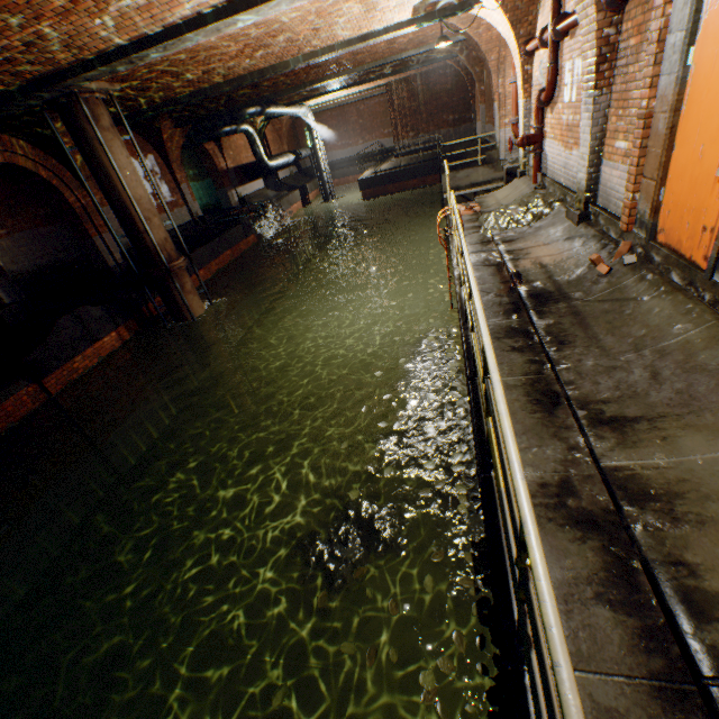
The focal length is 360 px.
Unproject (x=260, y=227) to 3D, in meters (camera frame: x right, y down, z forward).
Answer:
(-5.47, -7.26, 19.77)

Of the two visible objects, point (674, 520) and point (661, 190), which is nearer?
point (674, 520)

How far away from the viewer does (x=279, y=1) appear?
5133mm

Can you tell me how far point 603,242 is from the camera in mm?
5152

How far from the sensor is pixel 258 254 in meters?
19.1

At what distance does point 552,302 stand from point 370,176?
20.4m

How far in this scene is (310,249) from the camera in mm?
26500

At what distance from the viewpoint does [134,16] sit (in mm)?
5051

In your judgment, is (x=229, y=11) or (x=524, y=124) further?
(x=524, y=124)

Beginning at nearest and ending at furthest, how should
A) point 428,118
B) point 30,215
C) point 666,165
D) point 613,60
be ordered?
point 666,165 → point 613,60 → point 30,215 → point 428,118

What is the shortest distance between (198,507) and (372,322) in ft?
35.6

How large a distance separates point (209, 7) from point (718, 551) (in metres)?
8.05

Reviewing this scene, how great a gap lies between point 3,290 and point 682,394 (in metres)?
14.3

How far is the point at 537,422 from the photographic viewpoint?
10.7ft

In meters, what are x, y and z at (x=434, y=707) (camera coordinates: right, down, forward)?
(1.11, 5.18, 5.36)

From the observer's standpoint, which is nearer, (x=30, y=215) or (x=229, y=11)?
(x=229, y=11)

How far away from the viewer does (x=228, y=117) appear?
1644 centimetres

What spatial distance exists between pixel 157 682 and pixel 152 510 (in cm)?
410

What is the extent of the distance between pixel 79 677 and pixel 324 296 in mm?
17799

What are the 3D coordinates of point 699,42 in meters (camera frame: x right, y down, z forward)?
(3.05, -2.85, 3.23)

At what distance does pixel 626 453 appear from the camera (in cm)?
268

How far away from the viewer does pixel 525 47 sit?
8430 mm

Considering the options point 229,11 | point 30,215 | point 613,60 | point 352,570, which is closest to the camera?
point 613,60
